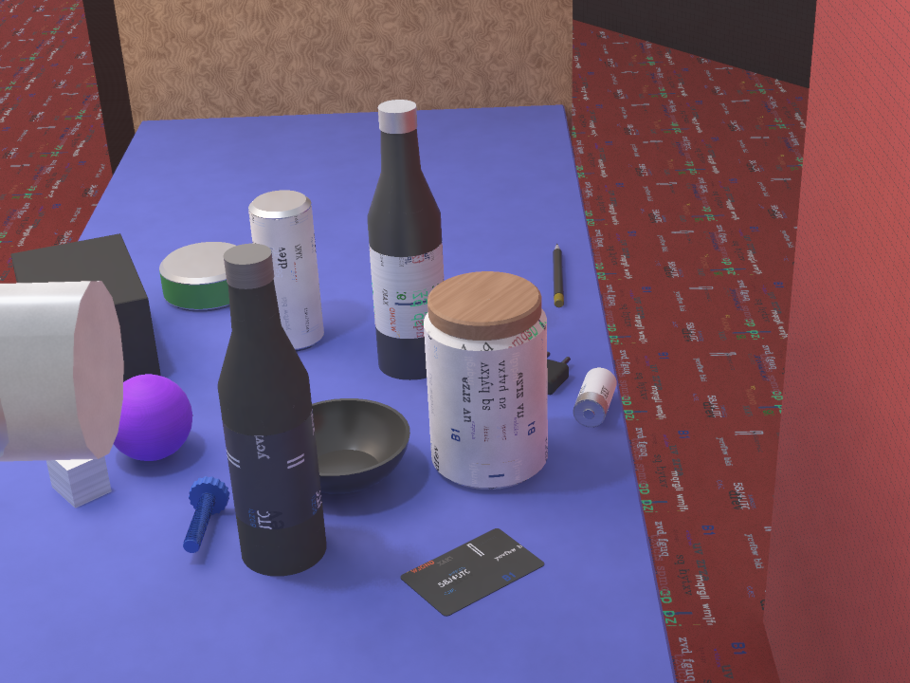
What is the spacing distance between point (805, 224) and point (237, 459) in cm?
108.3

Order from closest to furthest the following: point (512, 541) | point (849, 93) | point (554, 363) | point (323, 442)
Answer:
point (512, 541)
point (323, 442)
point (554, 363)
point (849, 93)

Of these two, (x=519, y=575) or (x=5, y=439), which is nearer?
(x=5, y=439)

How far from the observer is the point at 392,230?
112.7cm

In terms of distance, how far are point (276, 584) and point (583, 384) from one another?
0.311 meters

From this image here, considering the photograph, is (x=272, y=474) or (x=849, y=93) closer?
(x=272, y=474)

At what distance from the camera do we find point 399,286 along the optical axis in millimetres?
1151

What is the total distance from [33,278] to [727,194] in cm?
262.1

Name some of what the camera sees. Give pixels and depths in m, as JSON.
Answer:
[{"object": "card", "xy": [471, 571], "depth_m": 0.968}]

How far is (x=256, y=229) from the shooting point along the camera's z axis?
3.904 ft

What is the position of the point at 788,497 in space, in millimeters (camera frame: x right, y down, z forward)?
(463, 217, 1973)

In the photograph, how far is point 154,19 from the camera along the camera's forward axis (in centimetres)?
170.1

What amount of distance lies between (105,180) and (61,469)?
291.1 centimetres

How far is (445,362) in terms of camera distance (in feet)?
3.293

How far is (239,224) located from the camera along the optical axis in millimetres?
1483

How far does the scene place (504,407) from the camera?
1012 mm

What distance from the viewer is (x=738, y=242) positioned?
334.8 centimetres

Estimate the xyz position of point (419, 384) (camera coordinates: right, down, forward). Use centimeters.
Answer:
(-3.0, 3.6, 118.7)
